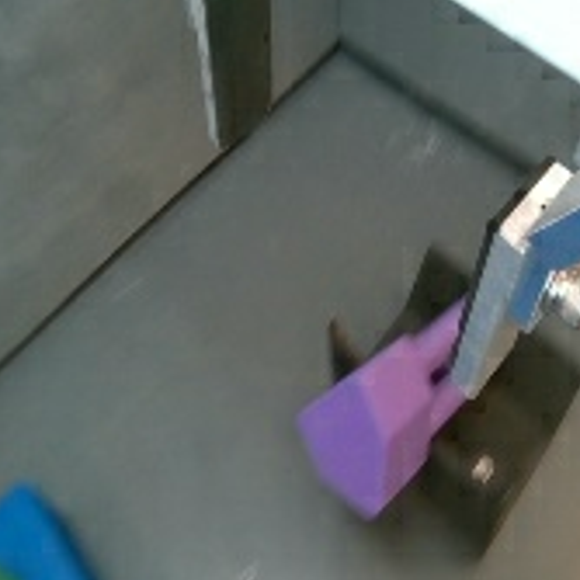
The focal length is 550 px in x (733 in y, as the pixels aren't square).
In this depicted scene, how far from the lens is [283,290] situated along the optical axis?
0.429 metres

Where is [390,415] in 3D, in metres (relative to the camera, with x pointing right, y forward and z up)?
(0.046, 0.243, -0.043)

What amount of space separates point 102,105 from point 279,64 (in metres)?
0.165

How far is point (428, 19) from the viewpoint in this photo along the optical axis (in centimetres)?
49.3

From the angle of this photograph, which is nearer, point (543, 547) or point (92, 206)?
point (543, 547)

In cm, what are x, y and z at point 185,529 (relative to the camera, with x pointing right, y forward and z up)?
(-6.8, 35.0, -11.7)

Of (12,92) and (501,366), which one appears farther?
(12,92)

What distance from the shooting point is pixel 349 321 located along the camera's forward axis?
40.8 centimetres

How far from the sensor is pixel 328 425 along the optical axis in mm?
264

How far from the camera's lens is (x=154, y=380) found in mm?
406

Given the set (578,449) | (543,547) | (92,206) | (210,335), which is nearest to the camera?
(543,547)

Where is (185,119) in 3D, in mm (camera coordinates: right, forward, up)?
(-90, 484, 110)

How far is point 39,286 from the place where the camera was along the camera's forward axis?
43.6 cm

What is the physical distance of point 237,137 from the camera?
0.550 feet

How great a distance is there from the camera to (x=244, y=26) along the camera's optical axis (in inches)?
6.07

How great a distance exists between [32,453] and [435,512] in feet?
0.928

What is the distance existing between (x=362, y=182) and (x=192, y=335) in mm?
175

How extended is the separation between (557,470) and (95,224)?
37.2 cm

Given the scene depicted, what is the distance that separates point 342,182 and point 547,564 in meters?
0.275

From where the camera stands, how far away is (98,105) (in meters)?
0.453

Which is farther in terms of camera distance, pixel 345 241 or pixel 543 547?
pixel 345 241

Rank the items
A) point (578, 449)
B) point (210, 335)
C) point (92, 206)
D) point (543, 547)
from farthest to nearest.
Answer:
1. point (92, 206)
2. point (210, 335)
3. point (578, 449)
4. point (543, 547)

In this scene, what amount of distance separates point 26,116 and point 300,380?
0.859 ft
